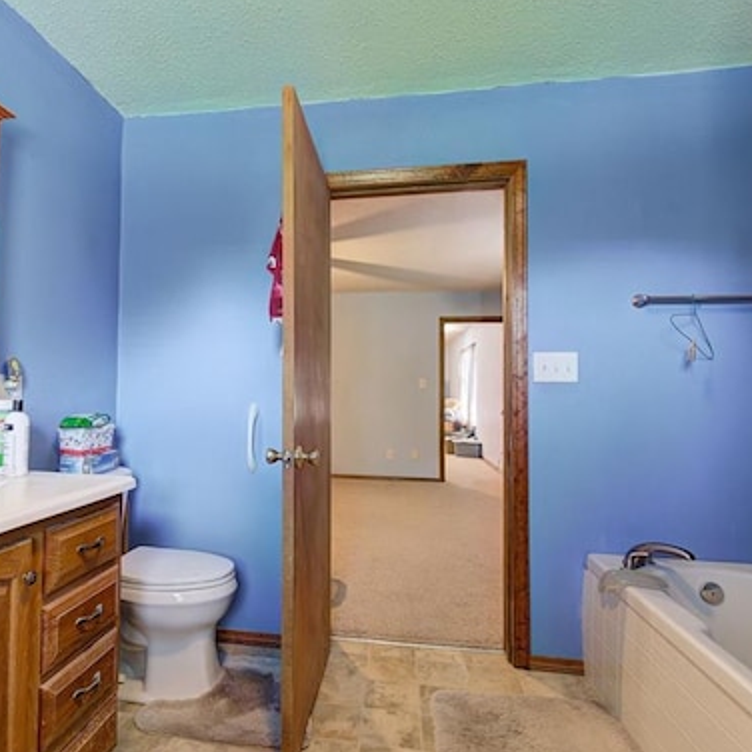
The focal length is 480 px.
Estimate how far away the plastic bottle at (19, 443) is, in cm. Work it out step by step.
Opposite edges: (17, 400), (17, 476)
Real size ≈ 22.2 cm
Size in pixels = 476 − 400 = 76 px
Distance from the camera = focal length × real size ÷ size in pixels = 480 × 22.2 ÷ 76 = 140.2 cm
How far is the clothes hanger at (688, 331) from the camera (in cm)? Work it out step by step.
Opposite edges: (682, 296), (696, 360)
Real size ≈ 25.1 cm
Size in pixels = √((696 − 682)² + (360 − 296)²) = 66 px
Distance from the camera = focal length × real size ÷ size in pixels = 480 × 25.1 ÷ 66 = 182.5 cm
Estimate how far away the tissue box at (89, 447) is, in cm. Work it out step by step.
Opposite edges: (57, 443), (116, 443)
Real size ≈ 21.8 cm
Size in pixels = 116 − 57 = 59 px
Distance from the camera = focal length × real size ÷ size in pixels = 480 × 21.8 ÷ 59 = 177.4 cm
